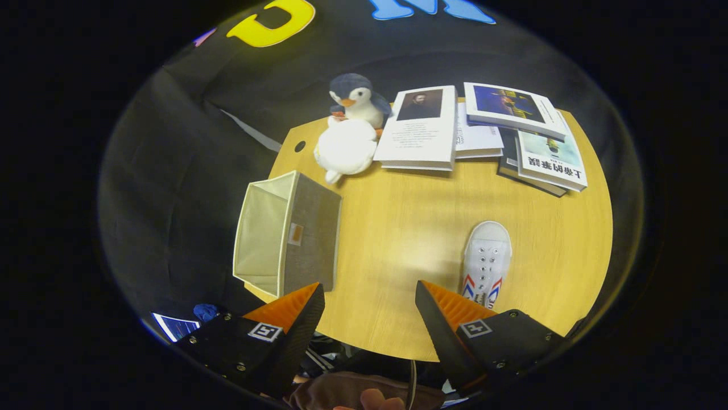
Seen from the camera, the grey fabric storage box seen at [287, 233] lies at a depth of 30cm.
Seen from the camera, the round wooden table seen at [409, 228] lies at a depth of 39cm.
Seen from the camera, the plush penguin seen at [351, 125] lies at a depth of 40cm.
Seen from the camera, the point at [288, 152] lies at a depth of 71cm.
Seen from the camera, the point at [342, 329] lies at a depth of 37cm.
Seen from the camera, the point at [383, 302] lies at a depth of 36cm.
